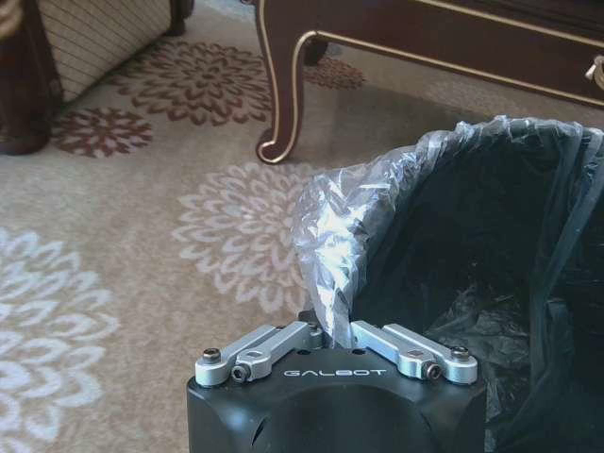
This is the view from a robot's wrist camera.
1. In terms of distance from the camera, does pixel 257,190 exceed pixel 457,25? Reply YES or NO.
YES
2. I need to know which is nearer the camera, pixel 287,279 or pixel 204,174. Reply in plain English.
Pixel 287,279, it seems.
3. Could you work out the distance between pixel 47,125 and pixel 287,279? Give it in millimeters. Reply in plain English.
Roughly 619 millimeters in a straight line.
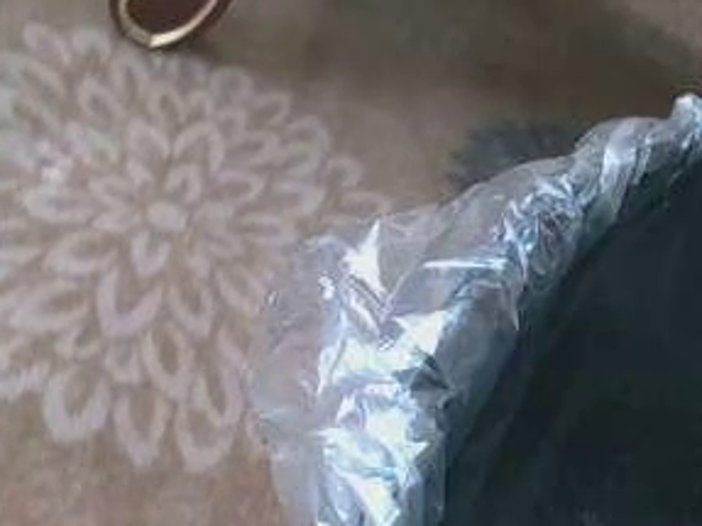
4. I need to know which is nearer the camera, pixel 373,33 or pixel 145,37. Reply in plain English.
Pixel 145,37, it seems.
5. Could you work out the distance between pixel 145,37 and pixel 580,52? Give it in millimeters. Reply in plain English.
Roughly 633 millimeters in a straight line.
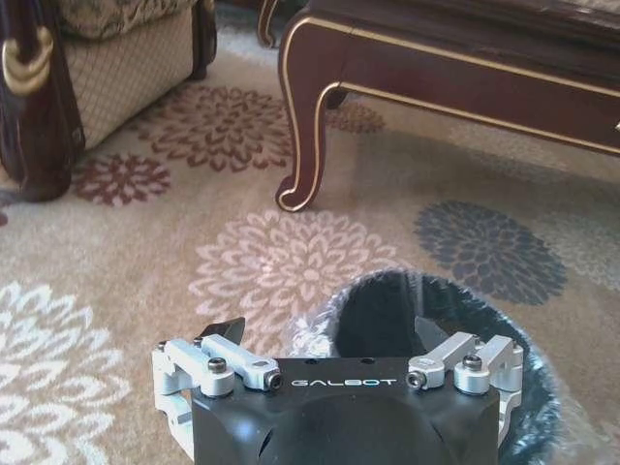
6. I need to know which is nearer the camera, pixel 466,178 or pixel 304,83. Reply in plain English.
Pixel 304,83, it seems.
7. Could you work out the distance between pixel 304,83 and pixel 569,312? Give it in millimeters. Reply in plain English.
Roughly 728 millimeters in a straight line.
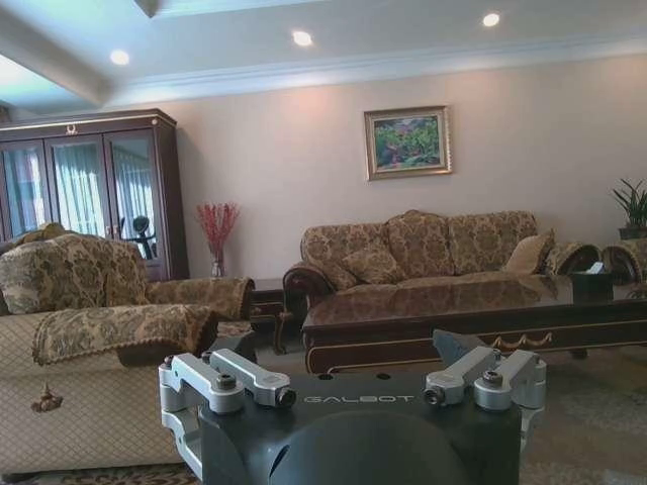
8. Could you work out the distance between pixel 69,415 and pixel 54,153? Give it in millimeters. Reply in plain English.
Roughly 2774 millimeters in a straight line.
